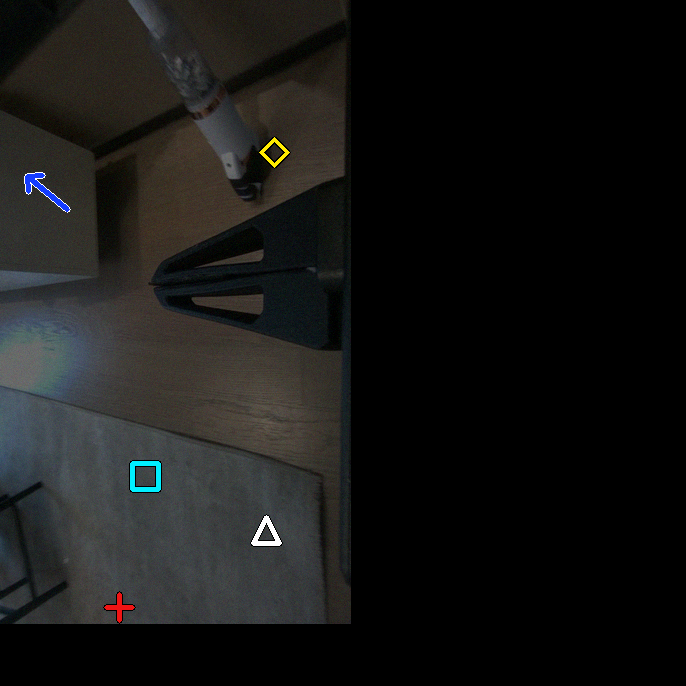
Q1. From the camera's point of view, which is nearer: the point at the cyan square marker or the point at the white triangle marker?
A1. point at the white triangle marker

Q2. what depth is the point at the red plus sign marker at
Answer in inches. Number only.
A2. 42.8

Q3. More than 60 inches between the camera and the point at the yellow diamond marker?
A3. no

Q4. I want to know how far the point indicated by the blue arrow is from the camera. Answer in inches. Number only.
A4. 30.9

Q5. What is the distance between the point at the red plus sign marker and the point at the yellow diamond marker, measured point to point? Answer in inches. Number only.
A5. 59.2

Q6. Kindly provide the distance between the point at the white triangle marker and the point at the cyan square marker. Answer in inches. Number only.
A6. 15.7

